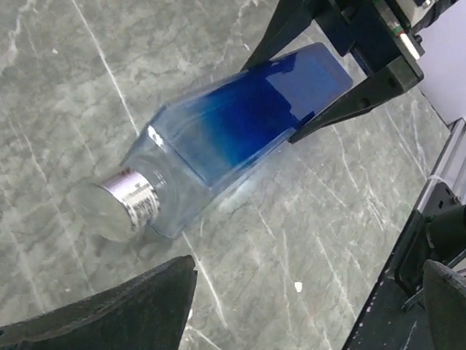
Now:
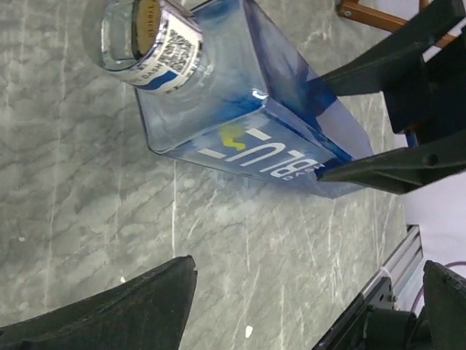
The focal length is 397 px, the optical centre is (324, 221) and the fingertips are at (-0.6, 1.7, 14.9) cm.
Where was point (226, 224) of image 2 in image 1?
[232, 210]
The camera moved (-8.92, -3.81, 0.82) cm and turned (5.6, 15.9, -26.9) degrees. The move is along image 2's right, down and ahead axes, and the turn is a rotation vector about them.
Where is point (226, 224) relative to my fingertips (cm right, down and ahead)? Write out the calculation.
Match in image 1: (232, 210)
Lens distortion: small
Corrected for the turn = (232, 210) rotated by (-5.6, -15.9, 26.9) degrees = (117, 176)
Parallax in x = 117 - 226 = -109 px
Pixels from centre = 117 - 324 = -207 px
Depth = (focal length * move right - pixels from centre * move ahead) / parallax = (397 * (-8.92) - (-207) * 0.82) / (-109) = (-3541.24 - (-169.74)) / (-109) = -3371.5 / (-109) = 30.9 cm
Right of the camera = (x - centre x) * depth / focal length = (226 - 324) * 30.9 / 397 = -7.6 cm
Down from the camera = (y - centre y) * depth / focal length = (224 - 221) * 30.9 / 397 = 0.2 cm
From the fingertips = (right, down, depth) - fingertips = (-7.6, 0.2, 30.9) - (-0.6, 1.7, 14.9) = (-7.0, -1.5, 16.0) cm
Between the fingers? no
